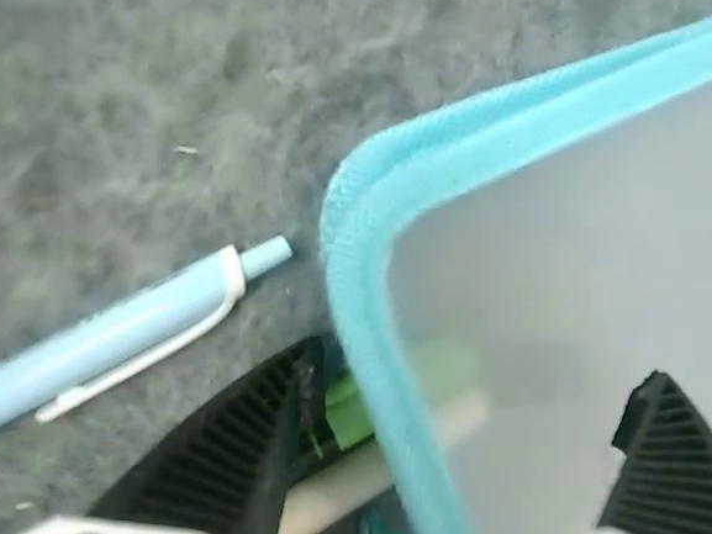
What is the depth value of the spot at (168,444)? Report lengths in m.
0.094 metres
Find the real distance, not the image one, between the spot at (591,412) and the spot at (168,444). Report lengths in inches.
5.9 inches
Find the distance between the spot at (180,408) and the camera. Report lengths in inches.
5.4 inches
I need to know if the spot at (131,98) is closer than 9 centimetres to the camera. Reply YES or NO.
NO
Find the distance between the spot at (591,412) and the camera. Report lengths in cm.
19.2 centimetres
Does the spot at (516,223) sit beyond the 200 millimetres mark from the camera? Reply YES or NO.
NO
